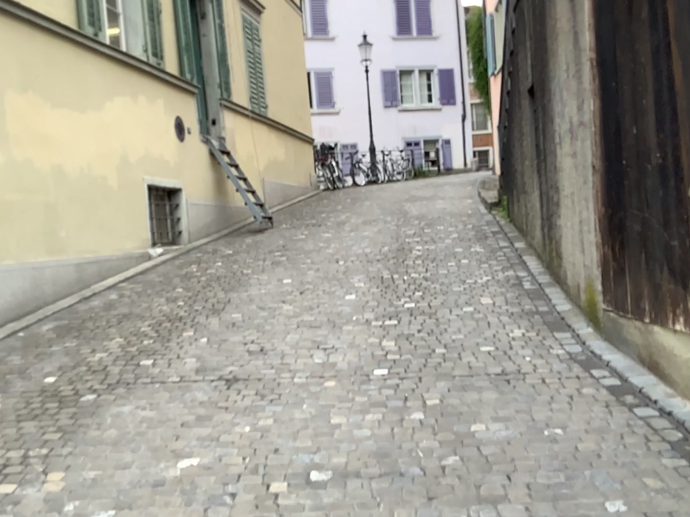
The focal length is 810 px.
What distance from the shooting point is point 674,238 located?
13.5ft

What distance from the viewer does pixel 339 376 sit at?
4920 millimetres

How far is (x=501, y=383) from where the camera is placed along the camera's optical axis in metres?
4.59

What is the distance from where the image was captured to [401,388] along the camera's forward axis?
15.2ft

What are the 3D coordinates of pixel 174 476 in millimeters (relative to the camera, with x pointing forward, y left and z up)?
(3585, 757, -967)

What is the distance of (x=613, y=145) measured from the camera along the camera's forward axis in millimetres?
4921

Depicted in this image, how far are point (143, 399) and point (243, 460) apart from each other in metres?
1.19

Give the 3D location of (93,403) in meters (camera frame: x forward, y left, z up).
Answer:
(4.69, 1.46, -0.84)

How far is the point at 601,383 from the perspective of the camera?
4516 mm

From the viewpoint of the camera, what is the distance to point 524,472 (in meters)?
3.47

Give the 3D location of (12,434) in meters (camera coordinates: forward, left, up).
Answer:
(4.27, 1.76, -0.93)

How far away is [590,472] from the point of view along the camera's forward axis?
11.3ft

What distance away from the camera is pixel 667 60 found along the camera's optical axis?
4026mm

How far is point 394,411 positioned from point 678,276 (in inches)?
63.0
